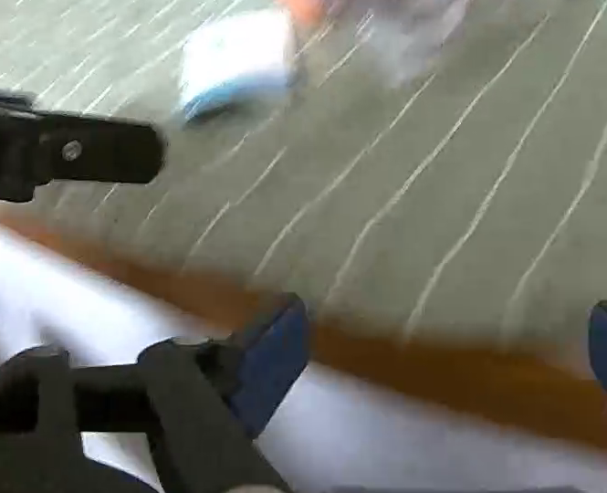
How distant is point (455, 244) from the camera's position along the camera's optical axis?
0.681ft

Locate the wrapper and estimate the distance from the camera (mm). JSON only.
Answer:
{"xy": [235, 65], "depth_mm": 344}

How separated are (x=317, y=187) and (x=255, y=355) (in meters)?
0.149

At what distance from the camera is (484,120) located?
0.853ft

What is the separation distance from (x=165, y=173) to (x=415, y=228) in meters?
0.117

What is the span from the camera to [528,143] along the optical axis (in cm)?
24.3

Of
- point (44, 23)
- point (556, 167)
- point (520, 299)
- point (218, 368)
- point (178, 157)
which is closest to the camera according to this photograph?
point (218, 368)

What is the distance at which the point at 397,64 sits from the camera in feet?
1.041

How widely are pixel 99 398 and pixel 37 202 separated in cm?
23.3

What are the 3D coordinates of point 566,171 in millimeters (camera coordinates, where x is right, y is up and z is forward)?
(91, 25, 224)

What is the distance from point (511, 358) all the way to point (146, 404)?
4.49 inches

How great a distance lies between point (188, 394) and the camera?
0.084m

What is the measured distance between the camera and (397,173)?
0.244m

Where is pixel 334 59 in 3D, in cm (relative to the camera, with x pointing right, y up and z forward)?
(1.4, 9.4, 33.7)

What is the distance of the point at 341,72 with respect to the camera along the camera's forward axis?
32.2cm

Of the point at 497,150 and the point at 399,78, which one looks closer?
the point at 497,150

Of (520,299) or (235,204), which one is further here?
(235,204)

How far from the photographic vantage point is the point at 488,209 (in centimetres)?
21.7
